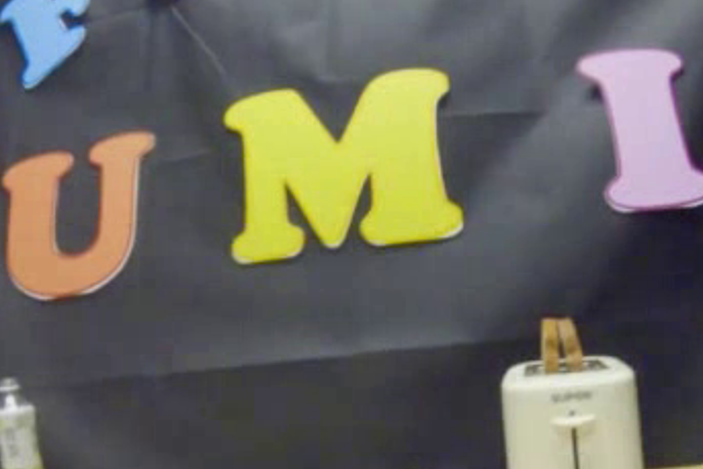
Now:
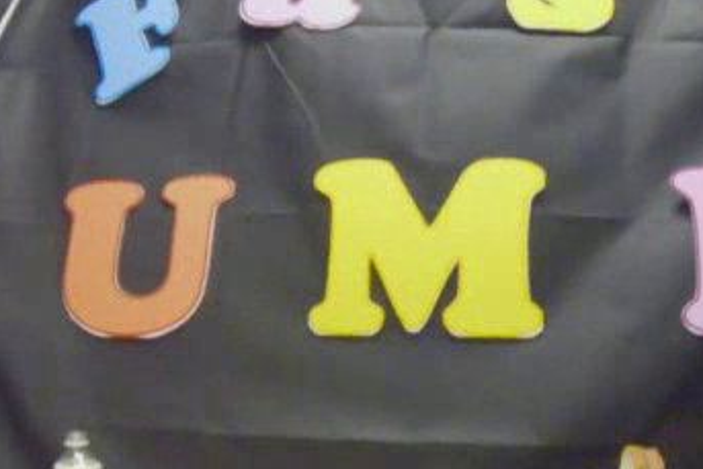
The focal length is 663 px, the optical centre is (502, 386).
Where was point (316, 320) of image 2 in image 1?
[239, 250]
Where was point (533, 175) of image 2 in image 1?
[436, 80]
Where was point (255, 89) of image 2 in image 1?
[165, 48]
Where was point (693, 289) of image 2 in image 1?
[614, 169]
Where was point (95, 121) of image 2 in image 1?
[23, 105]
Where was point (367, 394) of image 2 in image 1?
[298, 315]
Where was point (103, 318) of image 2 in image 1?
[45, 282]
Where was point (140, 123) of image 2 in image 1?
[64, 99]
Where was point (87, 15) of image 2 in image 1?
[7, 12]
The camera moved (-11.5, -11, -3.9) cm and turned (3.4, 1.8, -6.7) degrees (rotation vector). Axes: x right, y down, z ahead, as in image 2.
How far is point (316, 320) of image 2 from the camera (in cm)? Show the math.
Match in image 1: (239, 250)
Lens distortion: too large to triangulate
Estimated depth ~ 93.4 cm
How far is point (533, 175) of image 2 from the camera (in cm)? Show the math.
Match in image 1: (436, 80)
Lens distortion: too large to triangulate
Estimated depth ~ 94.8 cm
